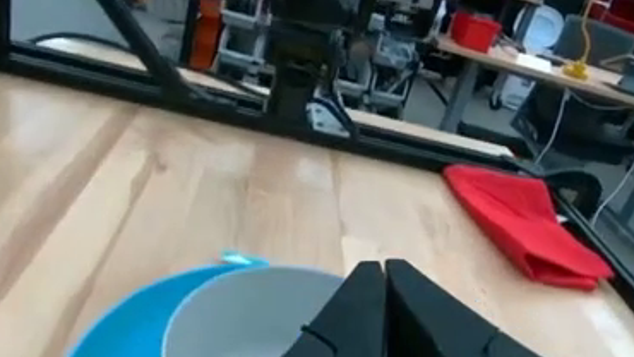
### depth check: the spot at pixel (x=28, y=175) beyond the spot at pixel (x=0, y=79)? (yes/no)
no

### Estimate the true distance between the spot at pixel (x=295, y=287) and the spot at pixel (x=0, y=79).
19.0 in

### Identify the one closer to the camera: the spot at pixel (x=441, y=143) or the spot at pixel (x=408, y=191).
the spot at pixel (x=408, y=191)

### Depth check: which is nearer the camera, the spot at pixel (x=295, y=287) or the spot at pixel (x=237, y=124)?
the spot at pixel (x=295, y=287)

